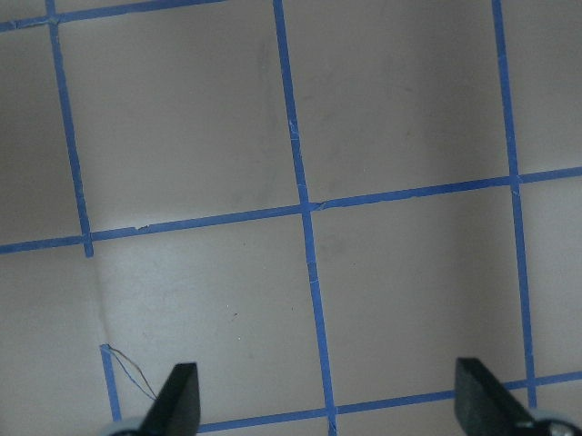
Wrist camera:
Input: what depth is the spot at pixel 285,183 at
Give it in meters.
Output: 0.473
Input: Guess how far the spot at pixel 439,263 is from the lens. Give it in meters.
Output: 0.485
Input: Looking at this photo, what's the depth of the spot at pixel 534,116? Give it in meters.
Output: 0.473
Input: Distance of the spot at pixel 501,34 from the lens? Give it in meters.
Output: 0.464
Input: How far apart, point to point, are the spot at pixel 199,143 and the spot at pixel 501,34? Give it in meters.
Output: 0.354
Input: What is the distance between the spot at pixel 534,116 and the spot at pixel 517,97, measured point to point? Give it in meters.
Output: 0.029
